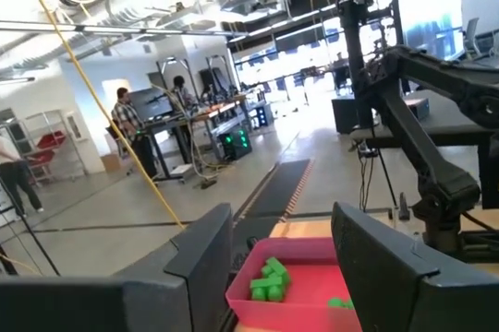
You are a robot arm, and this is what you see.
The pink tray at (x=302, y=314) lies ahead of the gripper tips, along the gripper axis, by 0.26 m.
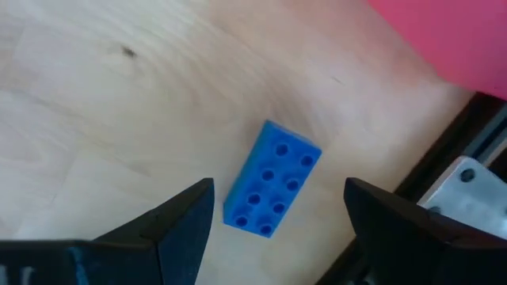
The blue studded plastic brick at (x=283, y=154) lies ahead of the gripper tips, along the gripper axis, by 0.04 m.
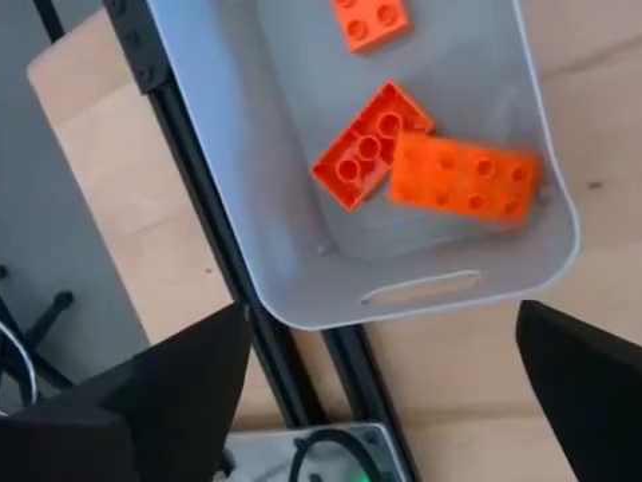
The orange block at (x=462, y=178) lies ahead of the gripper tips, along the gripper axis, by 0.10 m.
